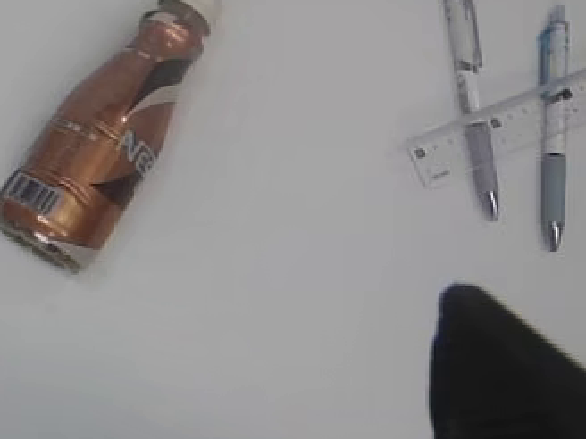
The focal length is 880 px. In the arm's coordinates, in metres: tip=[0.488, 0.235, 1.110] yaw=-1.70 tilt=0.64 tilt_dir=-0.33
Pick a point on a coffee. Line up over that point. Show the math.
Coffee: at (106, 136)
Spot straight below the gripper: (100, 353)
Error right in the picture ≈ -0.004 m
Error up in the picture ≈ 0.100 m
Picture right, in the arm's axes = (cos(yaw), sin(yaw)) = (cos(-1.70), sin(-1.70)) = (-0.129, -0.992)
Picture up, in the arm's axes = (-sin(yaw), cos(yaw)) = (0.992, -0.129)
Move = error right · picture right + error up · picture up = -0.004 · (-0.129, -0.992) + 0.100 · (0.992, -0.129) = (0.100, -0.009) m
New position = tip + move = (0.488, 0.235) + (0.100, -0.009) = (0.588, 0.226) m
Length of the move = √(0.100² + (-0.009)²) = 0.100 m
Lined up before moving (within 0.02 m)? 0.100 ≥ 0.02, so no
